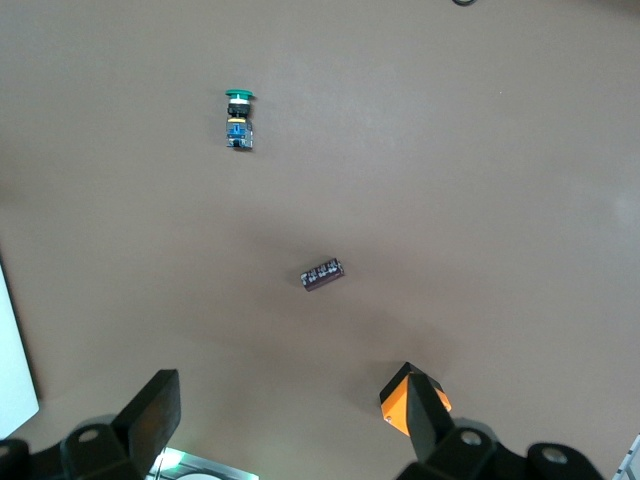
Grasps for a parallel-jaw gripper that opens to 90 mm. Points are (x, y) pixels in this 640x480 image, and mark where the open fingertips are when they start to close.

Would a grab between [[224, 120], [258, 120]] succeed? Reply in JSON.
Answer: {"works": true}

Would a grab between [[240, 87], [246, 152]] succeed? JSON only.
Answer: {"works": true}

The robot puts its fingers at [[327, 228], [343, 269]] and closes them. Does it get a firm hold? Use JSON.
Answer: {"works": false, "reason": "finger_hits_object"}

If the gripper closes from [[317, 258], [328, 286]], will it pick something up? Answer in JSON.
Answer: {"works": true}

